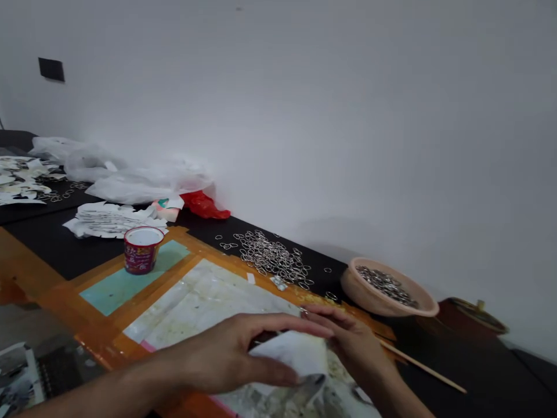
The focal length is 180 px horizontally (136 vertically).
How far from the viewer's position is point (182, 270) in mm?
387

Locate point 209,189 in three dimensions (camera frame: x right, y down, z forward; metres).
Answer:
(-0.280, -0.109, 0.712)

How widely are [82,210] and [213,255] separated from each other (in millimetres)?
415

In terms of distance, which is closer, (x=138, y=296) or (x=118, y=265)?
(x=138, y=296)

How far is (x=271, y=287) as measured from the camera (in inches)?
18.72

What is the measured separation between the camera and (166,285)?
13.24 inches

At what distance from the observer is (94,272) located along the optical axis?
0.911 feet

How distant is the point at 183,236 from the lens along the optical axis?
1.614ft

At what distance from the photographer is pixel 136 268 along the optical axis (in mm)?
304

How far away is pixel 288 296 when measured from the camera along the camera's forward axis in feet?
1.559

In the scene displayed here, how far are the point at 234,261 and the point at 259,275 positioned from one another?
7.6 centimetres

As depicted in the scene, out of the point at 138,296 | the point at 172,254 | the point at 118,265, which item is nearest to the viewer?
the point at 138,296

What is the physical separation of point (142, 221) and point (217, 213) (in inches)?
10.18

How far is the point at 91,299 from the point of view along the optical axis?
23.7 centimetres

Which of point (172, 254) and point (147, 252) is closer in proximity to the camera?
point (147, 252)

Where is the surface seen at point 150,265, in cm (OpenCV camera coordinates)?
(-26.6, 16.2, 32.7)

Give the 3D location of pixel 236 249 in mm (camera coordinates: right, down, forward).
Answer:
(-129, 166, 551)

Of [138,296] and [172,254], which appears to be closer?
[138,296]

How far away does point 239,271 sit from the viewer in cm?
47.4

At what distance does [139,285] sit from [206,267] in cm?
15.9

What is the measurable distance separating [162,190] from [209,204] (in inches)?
7.16

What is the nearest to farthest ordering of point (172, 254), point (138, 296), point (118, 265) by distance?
point (138, 296), point (118, 265), point (172, 254)

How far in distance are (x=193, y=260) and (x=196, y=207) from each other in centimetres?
25.4
